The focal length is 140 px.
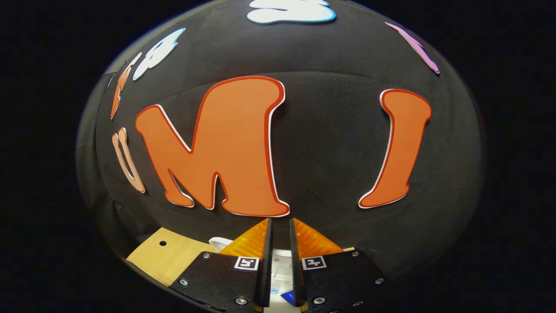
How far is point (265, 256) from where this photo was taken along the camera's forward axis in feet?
0.240

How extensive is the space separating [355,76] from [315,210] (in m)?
0.291

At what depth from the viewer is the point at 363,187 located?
232mm

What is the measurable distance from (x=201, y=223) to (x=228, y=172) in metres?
0.265

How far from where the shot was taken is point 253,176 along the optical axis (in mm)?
228

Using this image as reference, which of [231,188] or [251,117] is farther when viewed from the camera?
[231,188]

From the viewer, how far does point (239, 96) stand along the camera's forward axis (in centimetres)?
17.8

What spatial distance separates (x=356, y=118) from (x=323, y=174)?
119 millimetres

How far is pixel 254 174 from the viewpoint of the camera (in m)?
0.225

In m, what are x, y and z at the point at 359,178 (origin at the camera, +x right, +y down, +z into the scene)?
(0.150, 0.038, 0.224)

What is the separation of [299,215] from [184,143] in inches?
11.00

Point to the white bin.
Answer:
[278, 269]

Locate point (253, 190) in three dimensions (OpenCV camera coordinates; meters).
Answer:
(-0.047, 0.061, 0.240)

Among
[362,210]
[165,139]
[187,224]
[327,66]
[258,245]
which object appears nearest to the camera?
[258,245]

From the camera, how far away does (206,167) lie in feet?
0.738

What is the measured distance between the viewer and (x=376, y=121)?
180 millimetres

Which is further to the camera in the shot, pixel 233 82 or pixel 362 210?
pixel 362 210

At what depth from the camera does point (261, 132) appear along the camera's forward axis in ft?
0.646

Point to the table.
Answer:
(164,257)
